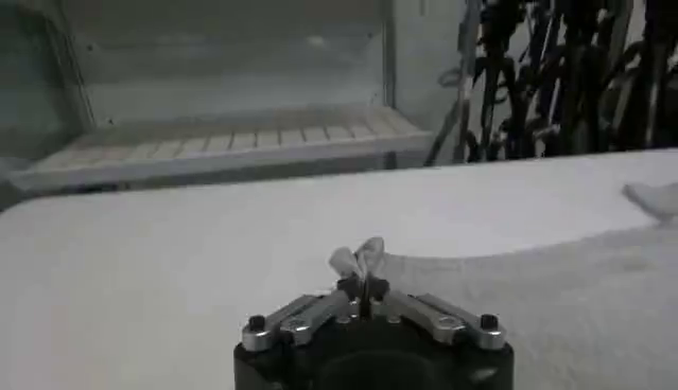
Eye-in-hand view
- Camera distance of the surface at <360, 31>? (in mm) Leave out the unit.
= 1082
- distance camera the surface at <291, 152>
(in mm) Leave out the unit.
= 811
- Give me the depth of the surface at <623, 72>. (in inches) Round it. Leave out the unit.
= 45
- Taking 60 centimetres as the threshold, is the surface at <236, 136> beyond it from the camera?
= Yes
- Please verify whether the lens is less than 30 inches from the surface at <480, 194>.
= Yes
